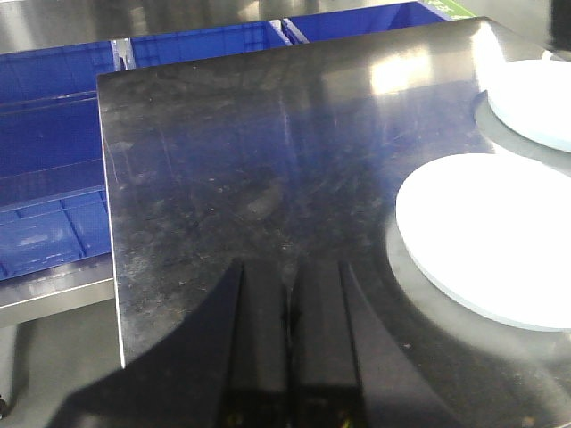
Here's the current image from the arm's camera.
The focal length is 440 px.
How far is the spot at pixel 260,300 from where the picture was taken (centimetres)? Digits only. 9.6
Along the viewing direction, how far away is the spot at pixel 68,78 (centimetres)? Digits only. 109.2
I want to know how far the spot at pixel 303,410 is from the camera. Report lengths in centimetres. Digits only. 7.5
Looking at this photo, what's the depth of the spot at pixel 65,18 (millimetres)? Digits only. 526
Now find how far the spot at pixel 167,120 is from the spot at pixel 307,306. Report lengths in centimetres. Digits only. 41.6
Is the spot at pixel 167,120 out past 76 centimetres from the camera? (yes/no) no
